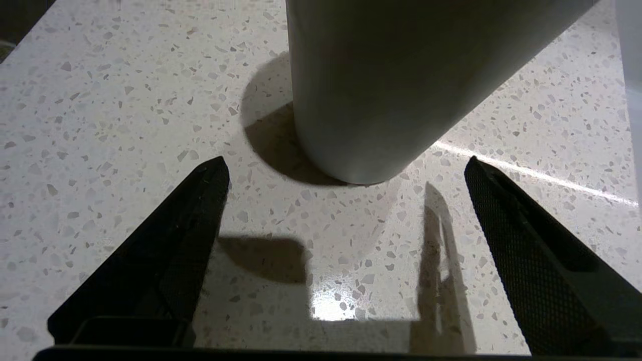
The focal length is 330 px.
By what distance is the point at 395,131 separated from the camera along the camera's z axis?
0.318 ft

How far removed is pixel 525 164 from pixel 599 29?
12.9cm

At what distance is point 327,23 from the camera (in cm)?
7.1

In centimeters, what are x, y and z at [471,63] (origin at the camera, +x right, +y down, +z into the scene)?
(3.1, -2.5, 6.6)

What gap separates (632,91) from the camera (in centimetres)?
19.6

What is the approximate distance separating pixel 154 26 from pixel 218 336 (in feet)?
0.504

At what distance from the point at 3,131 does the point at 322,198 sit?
0.140 m

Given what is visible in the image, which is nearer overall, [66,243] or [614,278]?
[614,278]

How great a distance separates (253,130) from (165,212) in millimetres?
76

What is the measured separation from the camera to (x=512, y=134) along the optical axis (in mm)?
169

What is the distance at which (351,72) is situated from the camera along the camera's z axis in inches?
3.08

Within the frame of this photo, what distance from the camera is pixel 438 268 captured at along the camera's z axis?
0.138 meters

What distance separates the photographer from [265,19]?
0.580ft

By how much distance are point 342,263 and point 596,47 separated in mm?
215

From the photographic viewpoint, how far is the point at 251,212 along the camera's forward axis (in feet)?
0.451

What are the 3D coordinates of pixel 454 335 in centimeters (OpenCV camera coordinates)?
(5.3, 6.0, 12.9)

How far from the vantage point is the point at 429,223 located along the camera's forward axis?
14.5 centimetres

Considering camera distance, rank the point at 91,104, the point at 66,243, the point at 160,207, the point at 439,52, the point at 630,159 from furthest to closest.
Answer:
the point at 630,159 → the point at 91,104 → the point at 66,243 → the point at 160,207 → the point at 439,52

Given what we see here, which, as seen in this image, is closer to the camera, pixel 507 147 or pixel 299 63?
pixel 299 63

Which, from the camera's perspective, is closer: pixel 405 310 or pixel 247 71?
pixel 405 310

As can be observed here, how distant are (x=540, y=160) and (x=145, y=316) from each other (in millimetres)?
182

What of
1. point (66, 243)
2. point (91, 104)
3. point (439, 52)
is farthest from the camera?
point (91, 104)

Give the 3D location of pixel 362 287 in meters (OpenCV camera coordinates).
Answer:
(0.017, 0.041, 0.132)
